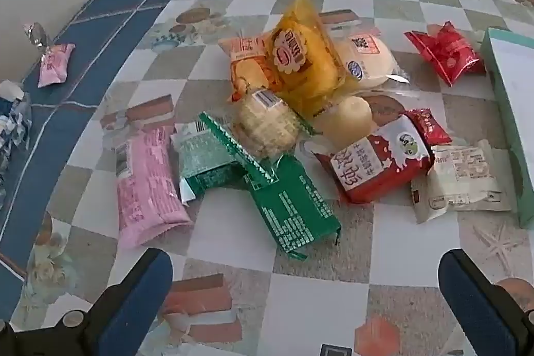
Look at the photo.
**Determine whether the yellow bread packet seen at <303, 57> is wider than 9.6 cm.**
No.

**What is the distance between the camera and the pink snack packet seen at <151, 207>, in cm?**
20.8 cm.

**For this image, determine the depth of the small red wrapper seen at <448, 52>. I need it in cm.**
26.9 cm.

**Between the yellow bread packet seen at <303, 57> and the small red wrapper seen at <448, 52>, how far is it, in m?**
0.143 m.

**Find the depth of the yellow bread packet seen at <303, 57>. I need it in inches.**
9.7 in.

